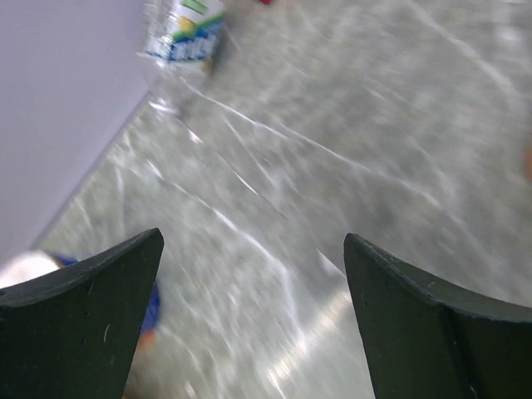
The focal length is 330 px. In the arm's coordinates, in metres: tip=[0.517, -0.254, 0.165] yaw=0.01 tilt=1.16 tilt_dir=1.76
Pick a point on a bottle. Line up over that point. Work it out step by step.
Bottle: at (184, 32)
Going straight down, the gripper lands at: (323, 260)
Gap right in the picture ≈ -0.106 m
Gap up in the picture ≈ 0.204 m
Picture right, in the arm's axes = (cos(yaw), sin(yaw)) = (cos(0.01), sin(0.01)) = (1.000, 0.010)
Picture up, in the arm's axes = (-sin(yaw), cos(yaw)) = (-0.010, 1.000)
Move = gap right · picture right + gap up · picture up = -0.106 · (1.000, 0.010) + 0.204 · (-0.010, 1.000) = (-0.108, 0.203) m
New position = tip + move = (0.517, -0.254) + (-0.108, 0.203) = (0.409, -0.051) m
Length of the move = √((-0.108)² + 0.203²) = 0.230 m
Lined up already (within 0.02 m)? 0.230 ≥ 0.02, so no
